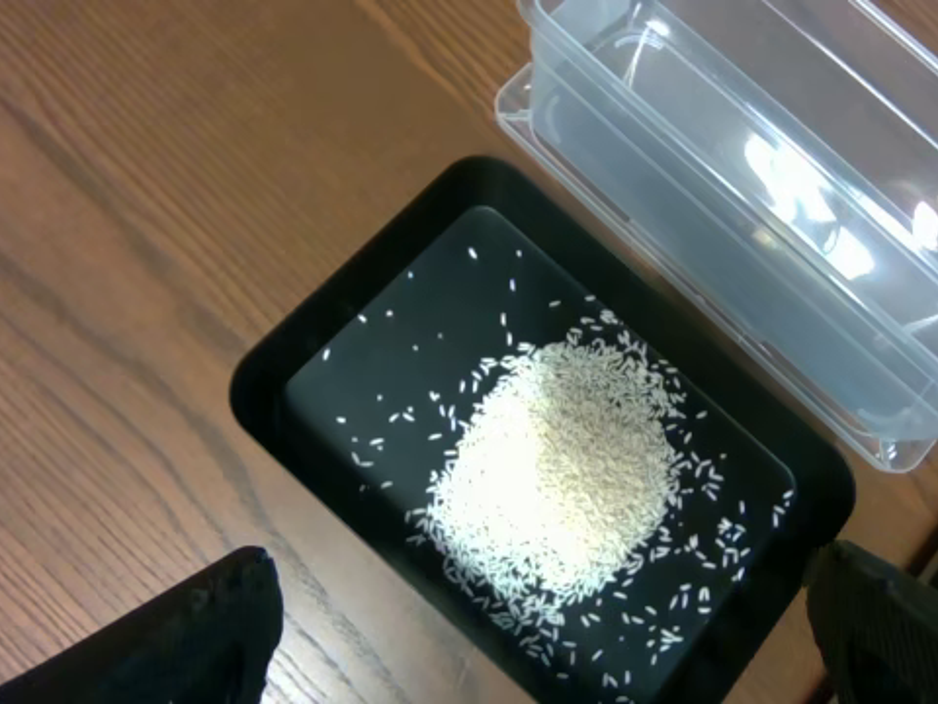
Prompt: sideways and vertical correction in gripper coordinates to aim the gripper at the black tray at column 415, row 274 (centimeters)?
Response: left: 7.0 cm; down: 4.5 cm

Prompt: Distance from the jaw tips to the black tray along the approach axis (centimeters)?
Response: approximately 26.7 cm

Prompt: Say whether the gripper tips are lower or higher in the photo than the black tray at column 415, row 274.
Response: lower

